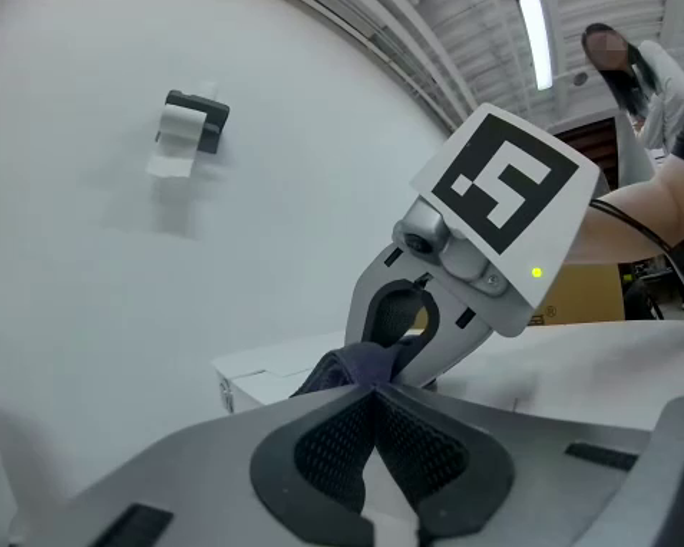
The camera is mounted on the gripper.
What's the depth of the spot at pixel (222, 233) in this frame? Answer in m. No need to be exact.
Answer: The range from the camera to the spot at pixel (222, 233) is 0.53 m.
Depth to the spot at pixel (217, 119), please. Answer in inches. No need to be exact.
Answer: The spot at pixel (217, 119) has a depth from the camera of 19 in.
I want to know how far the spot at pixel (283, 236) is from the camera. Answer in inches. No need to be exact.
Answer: The spot at pixel (283, 236) is at a depth of 25 in.
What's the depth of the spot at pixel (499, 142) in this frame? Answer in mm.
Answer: From the lens, the spot at pixel (499, 142) is about 75 mm away.
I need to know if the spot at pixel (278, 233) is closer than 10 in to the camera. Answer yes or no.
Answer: No.
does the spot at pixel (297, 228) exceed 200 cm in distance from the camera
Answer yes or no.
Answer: No.
